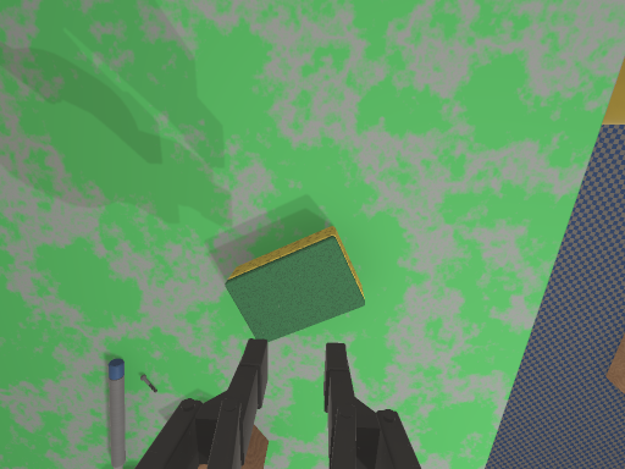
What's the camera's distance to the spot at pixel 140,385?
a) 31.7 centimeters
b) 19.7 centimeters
a
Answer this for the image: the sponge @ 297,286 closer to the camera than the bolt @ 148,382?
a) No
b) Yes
b
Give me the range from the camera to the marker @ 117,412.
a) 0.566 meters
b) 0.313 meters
b
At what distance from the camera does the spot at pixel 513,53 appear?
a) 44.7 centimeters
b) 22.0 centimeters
b
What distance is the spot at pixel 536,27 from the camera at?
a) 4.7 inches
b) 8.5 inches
b
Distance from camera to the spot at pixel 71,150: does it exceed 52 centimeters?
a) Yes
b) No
b
